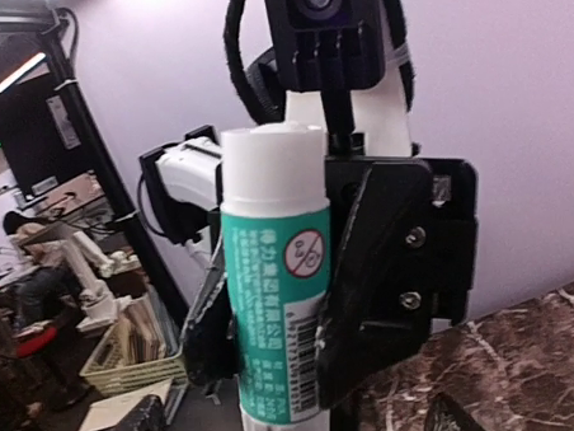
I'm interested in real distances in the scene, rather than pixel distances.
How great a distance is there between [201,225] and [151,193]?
0.07m

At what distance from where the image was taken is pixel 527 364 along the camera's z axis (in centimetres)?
51.0

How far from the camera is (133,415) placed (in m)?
0.08

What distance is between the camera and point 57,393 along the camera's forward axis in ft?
8.72

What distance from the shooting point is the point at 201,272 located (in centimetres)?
75.0

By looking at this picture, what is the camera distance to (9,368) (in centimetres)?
267.3

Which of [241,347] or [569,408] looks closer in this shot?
[241,347]

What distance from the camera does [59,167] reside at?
78.4 cm

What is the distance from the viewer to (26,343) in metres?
2.49

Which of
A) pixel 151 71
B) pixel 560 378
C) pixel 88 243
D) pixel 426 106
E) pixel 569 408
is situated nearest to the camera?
pixel 569 408

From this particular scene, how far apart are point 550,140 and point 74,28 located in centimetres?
79.7

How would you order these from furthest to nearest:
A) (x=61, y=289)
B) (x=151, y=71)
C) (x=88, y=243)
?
1. (x=61, y=289)
2. (x=88, y=243)
3. (x=151, y=71)

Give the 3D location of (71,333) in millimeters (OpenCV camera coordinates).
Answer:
(-1670, 928, 3028)

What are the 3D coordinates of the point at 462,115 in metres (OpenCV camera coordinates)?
(0.258, -0.145, 0.591)

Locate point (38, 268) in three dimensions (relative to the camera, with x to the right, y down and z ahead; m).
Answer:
(-1.984, 0.442, 3.088)

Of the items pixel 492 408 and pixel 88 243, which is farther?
pixel 88 243

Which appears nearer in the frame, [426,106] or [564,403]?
[564,403]

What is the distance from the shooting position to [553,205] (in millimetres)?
606

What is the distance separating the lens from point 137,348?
84.9 centimetres

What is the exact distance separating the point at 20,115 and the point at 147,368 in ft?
1.84

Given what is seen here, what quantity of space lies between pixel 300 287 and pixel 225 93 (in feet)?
1.94

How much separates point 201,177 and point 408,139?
0.869 feet

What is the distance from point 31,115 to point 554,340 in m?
0.97
